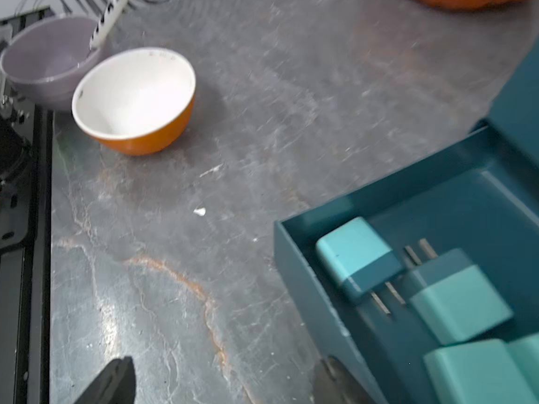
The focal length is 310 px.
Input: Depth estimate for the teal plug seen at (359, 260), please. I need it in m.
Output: 0.213 m
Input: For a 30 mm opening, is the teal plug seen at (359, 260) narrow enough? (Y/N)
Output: N
